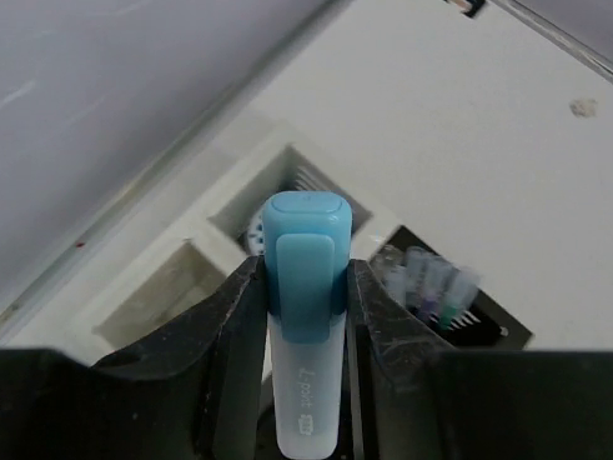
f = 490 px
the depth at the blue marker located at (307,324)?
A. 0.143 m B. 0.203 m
A
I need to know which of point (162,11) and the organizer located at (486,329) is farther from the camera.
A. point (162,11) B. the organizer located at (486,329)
A
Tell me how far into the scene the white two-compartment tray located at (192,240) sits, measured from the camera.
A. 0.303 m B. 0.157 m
A
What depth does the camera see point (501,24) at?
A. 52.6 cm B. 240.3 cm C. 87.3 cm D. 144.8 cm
A
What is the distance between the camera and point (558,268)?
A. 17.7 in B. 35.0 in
A
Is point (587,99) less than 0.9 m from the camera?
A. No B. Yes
B
